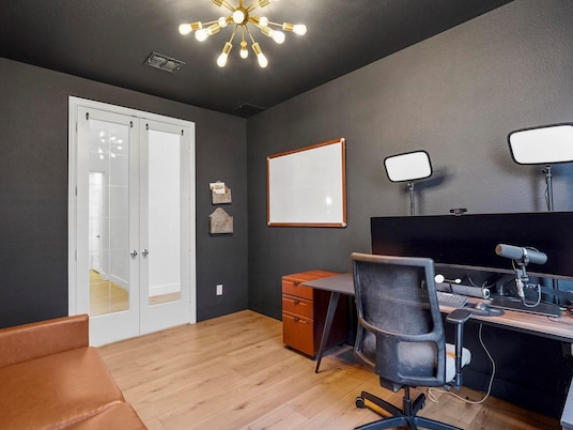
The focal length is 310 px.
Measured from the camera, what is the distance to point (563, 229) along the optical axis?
1822 mm

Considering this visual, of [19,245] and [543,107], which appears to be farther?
[19,245]

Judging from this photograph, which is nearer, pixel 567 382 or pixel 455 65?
pixel 567 382

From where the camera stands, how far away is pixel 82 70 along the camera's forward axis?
2823 mm

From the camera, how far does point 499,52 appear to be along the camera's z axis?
2247mm

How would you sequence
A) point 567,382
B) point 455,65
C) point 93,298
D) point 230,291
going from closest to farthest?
point 567,382
point 455,65
point 93,298
point 230,291

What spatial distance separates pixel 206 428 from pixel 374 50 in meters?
3.17

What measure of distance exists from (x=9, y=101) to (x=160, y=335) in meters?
2.74

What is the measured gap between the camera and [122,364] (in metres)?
2.70

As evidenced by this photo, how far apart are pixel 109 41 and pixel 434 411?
11.9ft

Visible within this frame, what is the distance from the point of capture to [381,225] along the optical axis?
8.59ft

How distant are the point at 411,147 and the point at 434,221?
0.76m

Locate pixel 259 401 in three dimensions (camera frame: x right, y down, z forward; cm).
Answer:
(-20, 132, 219)

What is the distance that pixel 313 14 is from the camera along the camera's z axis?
2.19 meters

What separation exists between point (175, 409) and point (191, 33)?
2774 mm

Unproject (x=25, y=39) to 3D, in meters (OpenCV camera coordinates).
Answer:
(-2.09, -1.41, 2.29)

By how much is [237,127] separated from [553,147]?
343 cm

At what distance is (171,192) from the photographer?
3650 mm

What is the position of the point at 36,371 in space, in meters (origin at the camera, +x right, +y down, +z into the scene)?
(-1.42, 0.89, 1.66)

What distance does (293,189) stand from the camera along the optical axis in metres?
3.69

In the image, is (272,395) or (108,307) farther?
(108,307)

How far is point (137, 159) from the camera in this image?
10.9ft

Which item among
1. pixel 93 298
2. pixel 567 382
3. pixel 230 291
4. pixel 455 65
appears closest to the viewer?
pixel 567 382
